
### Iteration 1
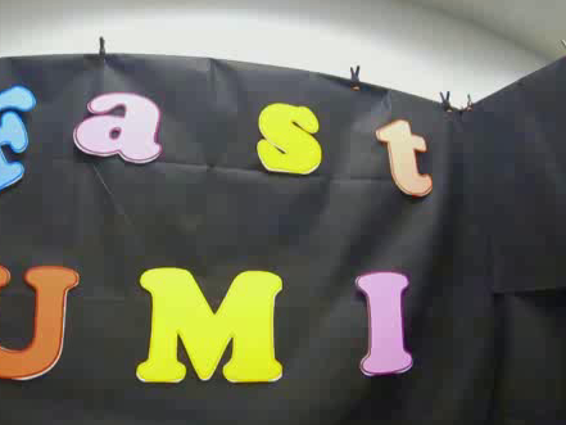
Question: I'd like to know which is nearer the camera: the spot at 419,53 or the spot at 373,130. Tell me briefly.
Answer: It's the spot at 373,130.


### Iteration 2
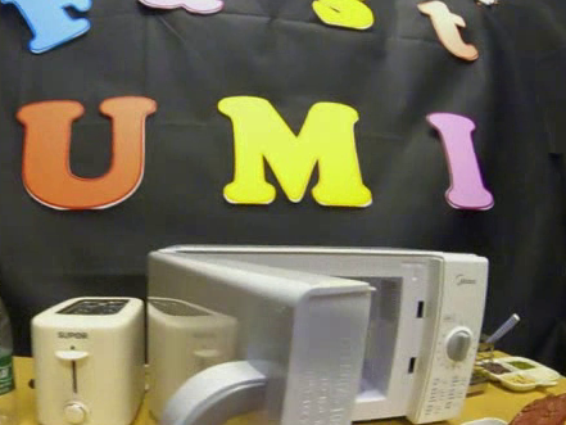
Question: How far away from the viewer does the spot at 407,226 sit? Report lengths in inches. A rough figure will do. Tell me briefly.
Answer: The depth is 37 inches.

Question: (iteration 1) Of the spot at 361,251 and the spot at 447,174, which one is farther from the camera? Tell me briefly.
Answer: The spot at 447,174 lies farther out.


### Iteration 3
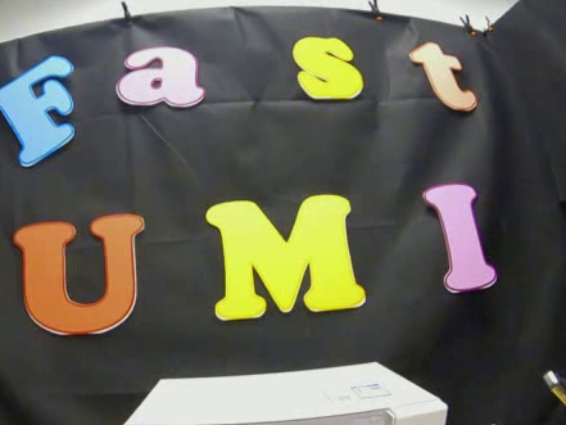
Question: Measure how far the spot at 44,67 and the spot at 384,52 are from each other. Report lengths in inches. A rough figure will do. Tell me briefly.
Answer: That's roughly 37 inches.

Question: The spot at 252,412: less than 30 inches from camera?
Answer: yes

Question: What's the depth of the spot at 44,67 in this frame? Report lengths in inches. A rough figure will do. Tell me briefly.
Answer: The spot at 44,67 sits about 36 inches away.


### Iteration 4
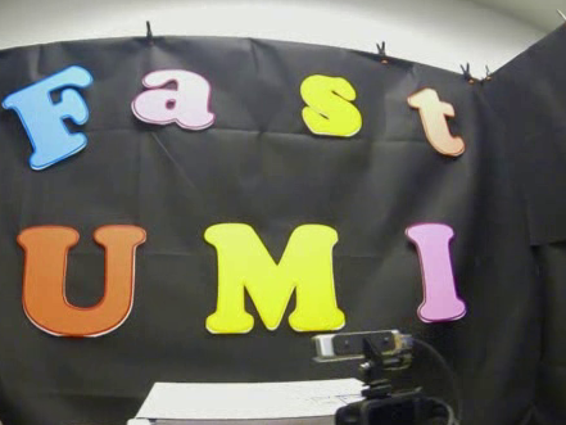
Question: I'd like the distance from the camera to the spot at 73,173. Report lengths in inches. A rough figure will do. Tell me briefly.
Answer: Its depth is about 35 inches.

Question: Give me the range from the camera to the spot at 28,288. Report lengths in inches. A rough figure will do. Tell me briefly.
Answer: Roughly 30 inches from the viewpoint.

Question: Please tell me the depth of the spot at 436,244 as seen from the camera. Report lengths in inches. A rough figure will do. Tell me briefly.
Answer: Somewhere near 41 inches.

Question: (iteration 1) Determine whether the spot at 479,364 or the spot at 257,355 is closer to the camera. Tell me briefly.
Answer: It looks like the spot at 257,355 is nearer.

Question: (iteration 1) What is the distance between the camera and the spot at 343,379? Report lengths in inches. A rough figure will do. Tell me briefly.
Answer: 35 inches, roughly.

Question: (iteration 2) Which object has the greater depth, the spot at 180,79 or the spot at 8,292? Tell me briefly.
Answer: That's the spot at 180,79.

